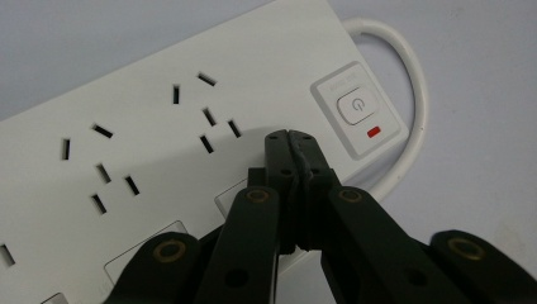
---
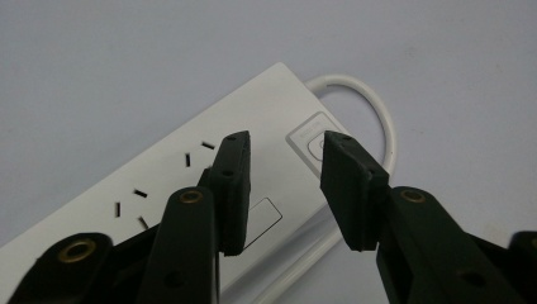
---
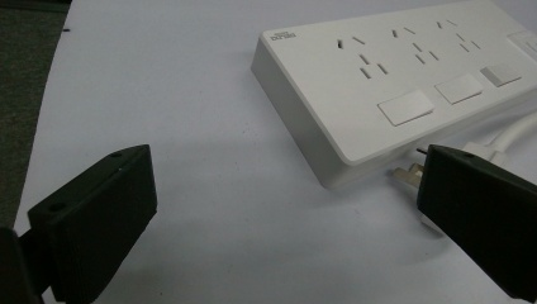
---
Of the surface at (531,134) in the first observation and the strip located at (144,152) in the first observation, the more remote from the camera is the surface at (531,134) in the first observation.
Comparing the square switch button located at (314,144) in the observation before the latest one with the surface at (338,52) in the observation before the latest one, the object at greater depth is the surface at (338,52) in the observation before the latest one.
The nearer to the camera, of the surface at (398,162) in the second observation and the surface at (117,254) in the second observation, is the surface at (117,254) in the second observation.
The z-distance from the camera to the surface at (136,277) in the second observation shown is 64 mm.
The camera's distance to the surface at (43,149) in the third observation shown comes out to 117 mm.
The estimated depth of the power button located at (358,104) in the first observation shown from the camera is 120 mm.
